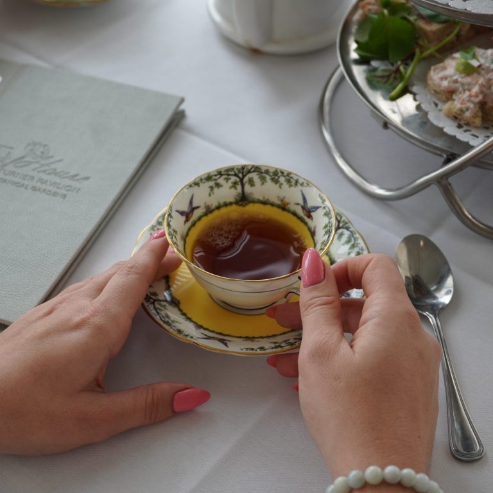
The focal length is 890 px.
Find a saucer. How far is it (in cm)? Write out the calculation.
Position in the image: (221, 322)
Opposite edges: (151, 318), (359, 289)
Size in the image = √((359 - 151)² + (318 - 289)²) = 210 px
Actual size ≈ 12.2 cm
Distance from the camera = focal length · actual size / size in the image = 890 · 12.2 / 210 = 51.7 cm
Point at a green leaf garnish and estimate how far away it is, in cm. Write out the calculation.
Position in the image: (386, 38)
Opposite edges: (357, 43), (415, 34)
Size in the image = √((415 - 357)² + (43 - 34)²) = 59 px
Actual size ≈ 4.3 cm
Distance from the camera = focal length · actual size / size in the image = 890 · 4.3 / 59 = 64.9 cm
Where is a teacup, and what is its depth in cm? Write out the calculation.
Position in the image: (250, 199)
Opposite edges: (169, 242), (332, 209)
Size in the image = √((332 - 169)² + (242 - 209)²) = 166 px
Actual size ≈ 9.9 cm
Distance from the camera = focal length · actual size / size in the image = 890 · 9.9 / 166 = 53.1 cm
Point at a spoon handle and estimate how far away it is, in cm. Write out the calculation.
Position in the image: (457, 407)
Opposite edges: (432, 314), (470, 461)
Size in the image = √((470 - 432)² + (461 - 314)²) = 152 px
Actual size ≈ 8.4 cm
Distance from the camera = focal length · actual size / size in the image = 890 · 8.4 / 152 = 49.2 cm
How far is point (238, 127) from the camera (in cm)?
67.7
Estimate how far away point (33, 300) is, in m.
0.54
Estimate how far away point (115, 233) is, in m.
0.59
